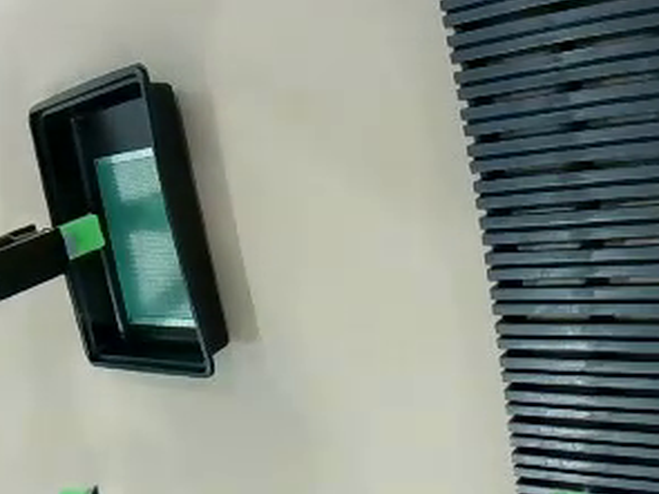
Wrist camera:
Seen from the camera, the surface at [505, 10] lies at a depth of 31 centimeters.
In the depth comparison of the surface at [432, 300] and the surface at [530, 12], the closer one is the surface at [530, 12].
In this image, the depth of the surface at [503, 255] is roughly 34 centimeters.
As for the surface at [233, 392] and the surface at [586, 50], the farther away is the surface at [233, 392].
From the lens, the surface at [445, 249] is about 38 centimeters away.
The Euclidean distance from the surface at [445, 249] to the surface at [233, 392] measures 19 centimeters.
